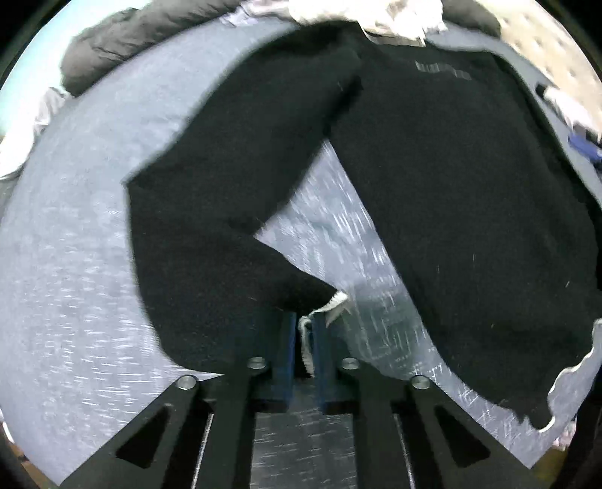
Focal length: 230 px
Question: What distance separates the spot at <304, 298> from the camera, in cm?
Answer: 13.5

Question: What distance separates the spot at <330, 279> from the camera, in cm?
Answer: 14.7

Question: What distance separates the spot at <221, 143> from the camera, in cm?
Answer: 15.7

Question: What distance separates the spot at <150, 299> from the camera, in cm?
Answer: 13.7

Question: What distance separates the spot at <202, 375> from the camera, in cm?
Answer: 12.2

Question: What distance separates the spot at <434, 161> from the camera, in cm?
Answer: 15.9

